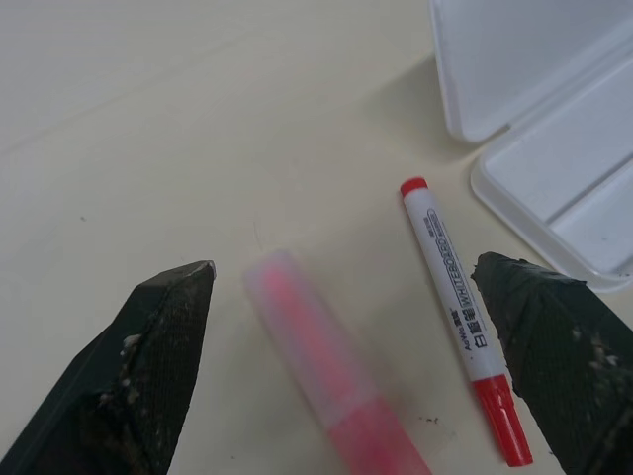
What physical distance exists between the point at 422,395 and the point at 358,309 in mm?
44

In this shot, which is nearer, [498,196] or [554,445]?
[554,445]

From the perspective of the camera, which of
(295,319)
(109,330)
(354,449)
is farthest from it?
(295,319)

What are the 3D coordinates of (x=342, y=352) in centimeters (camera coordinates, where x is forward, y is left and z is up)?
(16.1, -1.1, -4.7)

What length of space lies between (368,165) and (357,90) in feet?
0.18

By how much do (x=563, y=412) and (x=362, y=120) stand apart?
18.3cm

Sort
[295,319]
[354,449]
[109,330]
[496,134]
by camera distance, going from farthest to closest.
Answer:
[496,134], [295,319], [354,449], [109,330]

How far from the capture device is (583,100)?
20.8cm

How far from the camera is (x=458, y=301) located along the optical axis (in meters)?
0.16

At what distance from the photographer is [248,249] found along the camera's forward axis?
0.19 meters

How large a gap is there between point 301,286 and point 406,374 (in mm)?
59

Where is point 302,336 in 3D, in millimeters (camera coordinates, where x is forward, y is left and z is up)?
(164, 6, -41)

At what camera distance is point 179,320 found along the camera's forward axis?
7.8cm

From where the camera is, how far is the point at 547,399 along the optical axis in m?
0.07

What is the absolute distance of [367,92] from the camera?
0.23 metres

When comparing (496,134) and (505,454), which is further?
(496,134)

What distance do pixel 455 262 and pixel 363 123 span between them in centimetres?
9.7

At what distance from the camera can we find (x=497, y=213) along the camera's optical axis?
0.19 m

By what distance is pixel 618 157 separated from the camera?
0.19m

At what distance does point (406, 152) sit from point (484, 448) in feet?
0.47

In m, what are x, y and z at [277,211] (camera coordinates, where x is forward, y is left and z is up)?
(0.202, 0.020, 0.015)

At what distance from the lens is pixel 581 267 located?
17.1 cm

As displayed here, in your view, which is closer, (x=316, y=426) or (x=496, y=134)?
(x=316, y=426)
